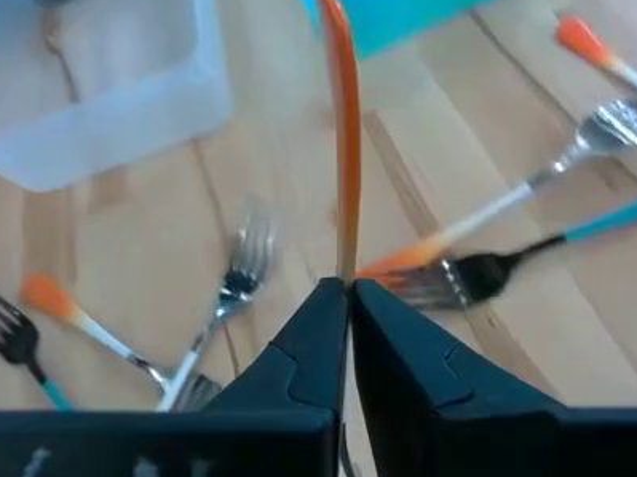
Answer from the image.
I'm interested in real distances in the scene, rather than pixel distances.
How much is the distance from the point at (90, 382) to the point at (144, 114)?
roughly 167 millimeters
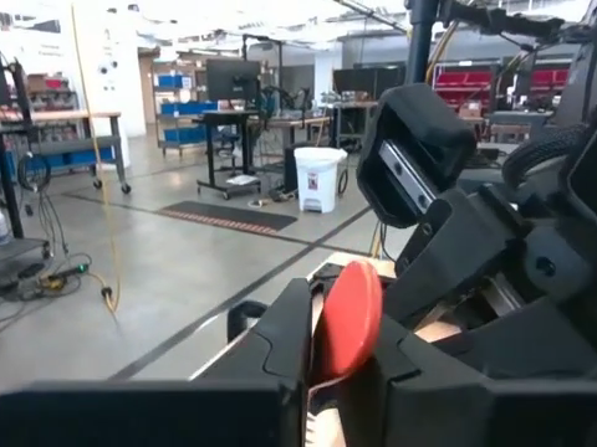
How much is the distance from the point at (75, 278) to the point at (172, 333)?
roughly 1040 millimeters
